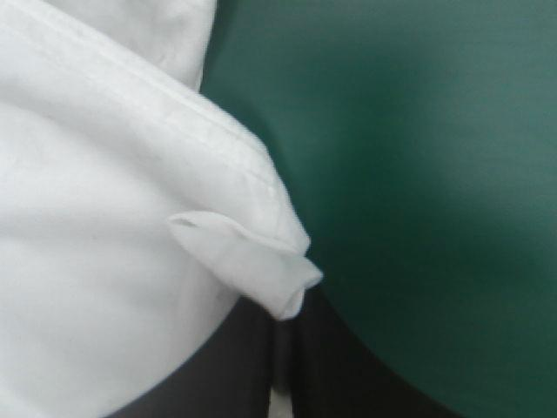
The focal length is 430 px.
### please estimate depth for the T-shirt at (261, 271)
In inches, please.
~4.5 inches

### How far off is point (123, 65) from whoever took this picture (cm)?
~12.0 centimeters

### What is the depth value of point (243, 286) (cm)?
~11.2 centimeters

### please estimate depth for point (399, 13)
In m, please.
~0.103 meters

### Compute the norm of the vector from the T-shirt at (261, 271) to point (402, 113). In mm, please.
~54 millimeters

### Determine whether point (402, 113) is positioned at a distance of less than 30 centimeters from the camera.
Yes

